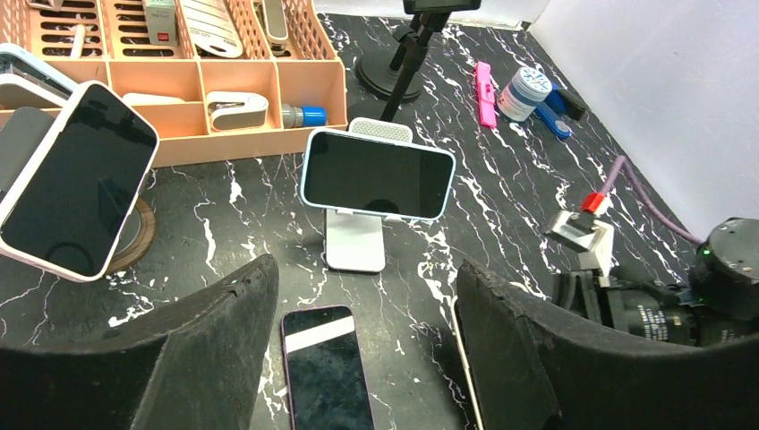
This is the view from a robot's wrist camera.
> How far in the gripper's pointing direction does the round stand at column 138, row 232 lie beyond the fingertips? Give it in mm.
141
> left or right to line up w/ the cream phone at column 67, row 205?
left
> The round stand at column 138, row 232 sits on which side of the fingers, left or right?
left
> How much more forward travel do the fingers need to be level with the cream phone at column 67, row 205? Give it in mm.
98
